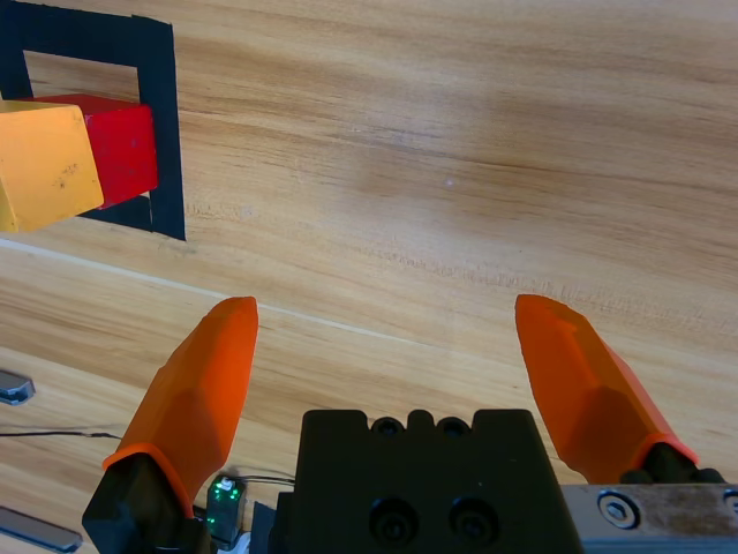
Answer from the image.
[request] What's the range from the camera to the black tape rectangle at x=157, y=128? (in centimetres)
[reply] 21.7
[request] Figure out whether the spot at x=718, y=30 or the spot at x=420, y=275 is nearer the camera.
[reply] spot at x=718, y=30
[request] Compare the spot at x=473, y=222 with the spot at x=61, y=328: which one is closer to the camera?
[reply] spot at x=473, y=222
[request] Of the spot at x=648, y=242 and the spot at x=487, y=514, which one is farther from the camera?
[reply] spot at x=648, y=242
[request] distance from camera to the spot at x=458, y=466? (in centimetres)
[reply] 7.4
[request] Calculate the distance from the black tape rectangle at x=157, y=128 to the spot at x=487, y=514. (in centimetres)
[reply] 22.1
